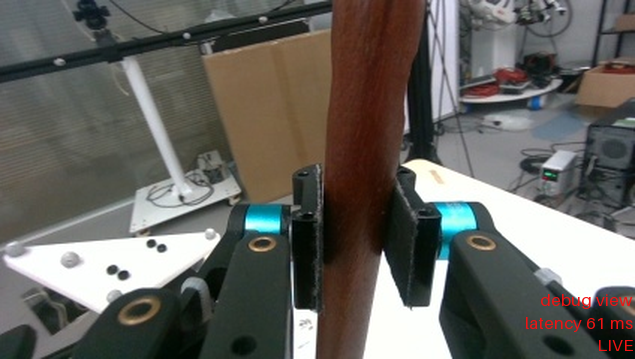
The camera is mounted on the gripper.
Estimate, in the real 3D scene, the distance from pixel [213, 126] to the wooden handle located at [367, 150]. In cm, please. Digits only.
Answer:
254
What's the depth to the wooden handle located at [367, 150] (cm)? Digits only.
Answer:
8
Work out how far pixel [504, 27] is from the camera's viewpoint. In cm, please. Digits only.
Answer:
248
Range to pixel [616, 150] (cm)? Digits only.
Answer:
129
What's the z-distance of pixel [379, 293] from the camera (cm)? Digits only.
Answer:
41
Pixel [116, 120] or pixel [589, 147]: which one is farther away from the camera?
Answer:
pixel [116, 120]
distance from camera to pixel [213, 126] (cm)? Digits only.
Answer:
246
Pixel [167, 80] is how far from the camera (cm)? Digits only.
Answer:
222
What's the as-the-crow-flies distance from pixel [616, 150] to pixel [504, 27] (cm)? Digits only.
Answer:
161
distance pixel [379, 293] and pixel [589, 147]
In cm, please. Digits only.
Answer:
148
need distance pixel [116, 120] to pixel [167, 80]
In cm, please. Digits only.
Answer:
45
